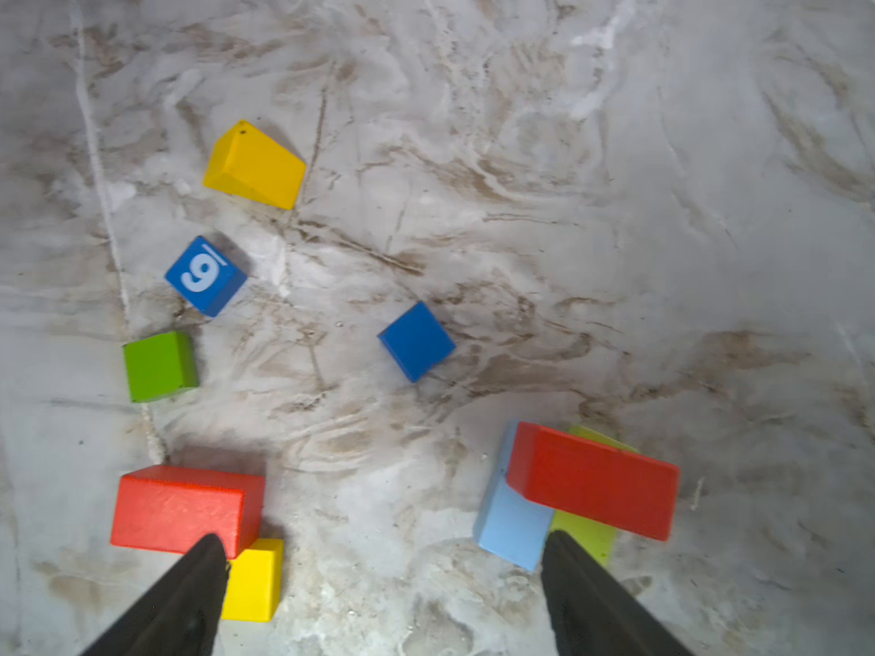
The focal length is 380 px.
Is the yellow cube at (253, 578) down or up from the plain blue cube at (417, 342), going by the image?
Answer:
Down
Relative to the light blue block at (511, 523), is the yellow cube at (253, 578) on the left or the right in the image?
Answer:
Left
From the camera's view, is my hand to the right of the red brick at (187, 509)? Answer yes or no.
Answer:
Yes
With respect to the red brick at (187, 509), does the plain blue cube at (417, 342) appear down or up in the frame?
Answer:
Up
